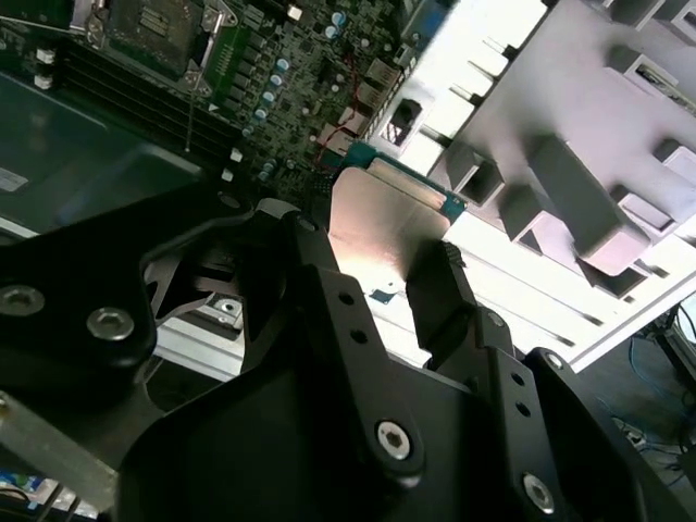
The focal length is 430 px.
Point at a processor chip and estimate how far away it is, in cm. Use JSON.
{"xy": [153, 32], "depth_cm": 30.2}
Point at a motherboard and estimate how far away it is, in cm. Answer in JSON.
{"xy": [259, 89], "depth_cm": 32.2}
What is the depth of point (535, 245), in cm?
37.0
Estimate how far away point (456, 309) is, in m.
0.127
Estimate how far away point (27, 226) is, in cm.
23.1
